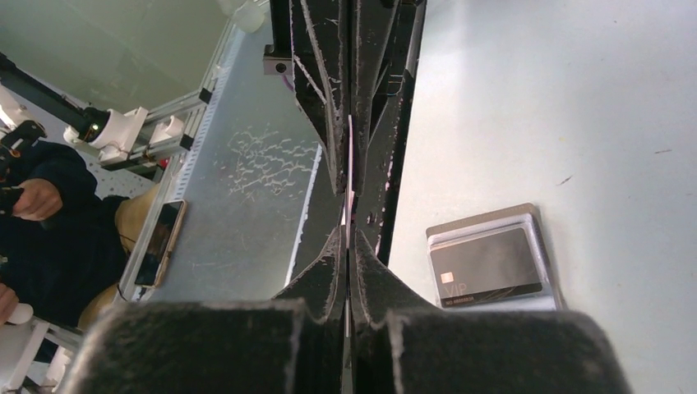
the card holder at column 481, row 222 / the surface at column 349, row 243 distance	9.5 inches
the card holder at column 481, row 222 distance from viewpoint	13.1 inches
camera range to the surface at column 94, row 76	57.3 inches
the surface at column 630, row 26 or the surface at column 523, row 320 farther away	the surface at column 630, row 26
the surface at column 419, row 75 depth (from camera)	18.6 inches
